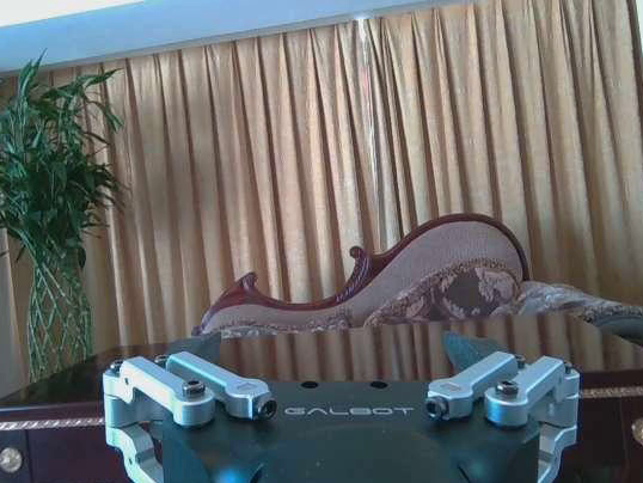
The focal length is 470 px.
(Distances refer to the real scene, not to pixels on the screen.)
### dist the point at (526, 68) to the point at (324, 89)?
123 centimeters

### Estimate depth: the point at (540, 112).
282 centimeters

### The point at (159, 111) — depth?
304 centimeters

